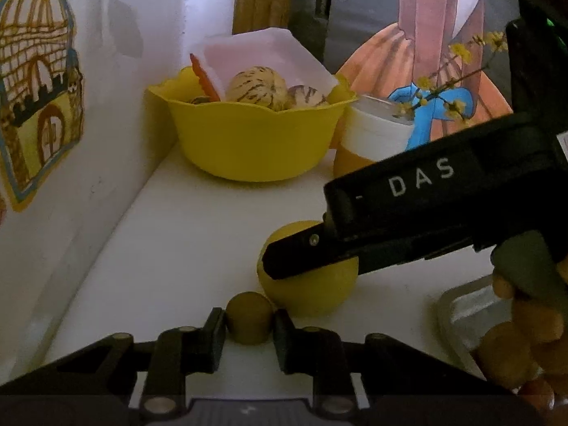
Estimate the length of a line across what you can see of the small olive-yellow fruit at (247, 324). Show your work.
Actual size ~ 2.9 cm
Endpoints: (243, 344), (254, 291)
Size in the image = sqrt((254 - 243)**2 + (344 - 291)**2) = 54 px
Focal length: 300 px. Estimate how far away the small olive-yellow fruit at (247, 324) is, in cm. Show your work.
Distance = focal length * actual size / size in the image = 300 * 2.9 / 54 = 16.1 cm
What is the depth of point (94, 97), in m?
0.16
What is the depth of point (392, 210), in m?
0.08
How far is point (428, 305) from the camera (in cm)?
19.2
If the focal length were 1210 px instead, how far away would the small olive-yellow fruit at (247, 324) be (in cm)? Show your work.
Distance = focal length * actual size / size in the image = 1210 * 2.9 / 54 = 65.0 cm
